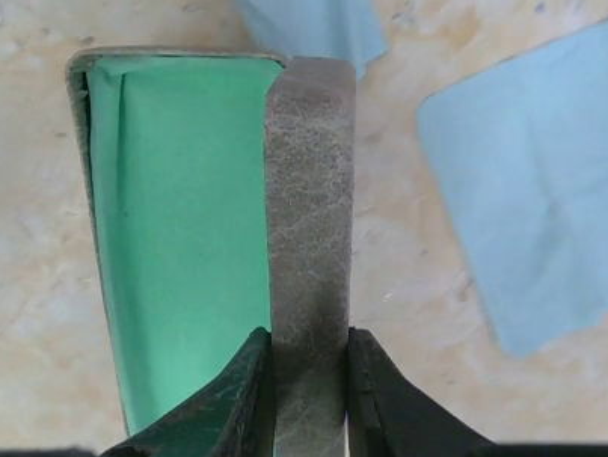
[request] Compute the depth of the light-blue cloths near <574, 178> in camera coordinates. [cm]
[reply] approximately 27.6 centimetres
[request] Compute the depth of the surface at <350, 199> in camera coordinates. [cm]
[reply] approximately 11.6 centimetres
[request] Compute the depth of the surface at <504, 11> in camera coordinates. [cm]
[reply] approximately 25.6 centimetres
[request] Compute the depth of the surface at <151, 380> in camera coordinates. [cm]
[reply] approximately 22.5 centimetres
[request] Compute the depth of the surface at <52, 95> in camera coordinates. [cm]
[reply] approximately 23.7 centimetres
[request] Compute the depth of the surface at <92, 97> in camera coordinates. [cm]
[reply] approximately 17.8 centimetres
